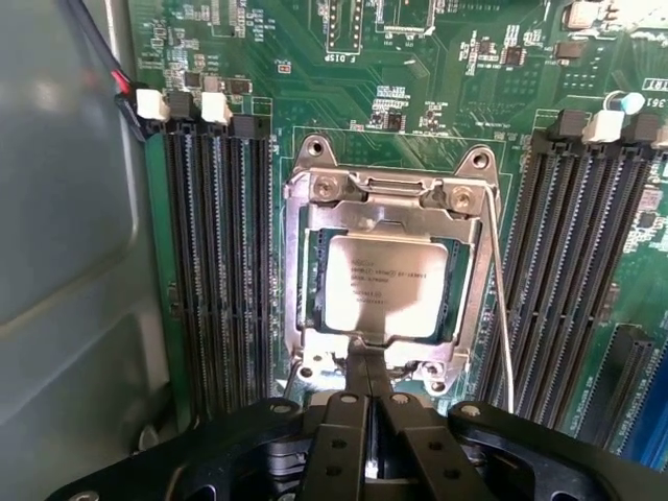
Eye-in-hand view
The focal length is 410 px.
Between the case wall at (63,262) and the cpu at (385,284), the lens is nearest to the case wall.
Between the green motherboard at (437,94) and point (524,378), the lens is nearest to the green motherboard at (437,94).
Between the metal-framed socket at (475,270) and point (69,72), the lens is nearest to point (69,72).
Between point (186,455) and point (47,470), the lens is nearest to point (186,455).
Measured from the camera, point (482,215) is 14 cm away.
The straight-line distance between the metal-framed socket at (475,270) and the green motherboard at (437,94) is 6 cm.
From the lens, point (453,100) is about 13 cm away.
The straight-line distance between point (341,162) and the cpu at (385,284) is 5 cm.
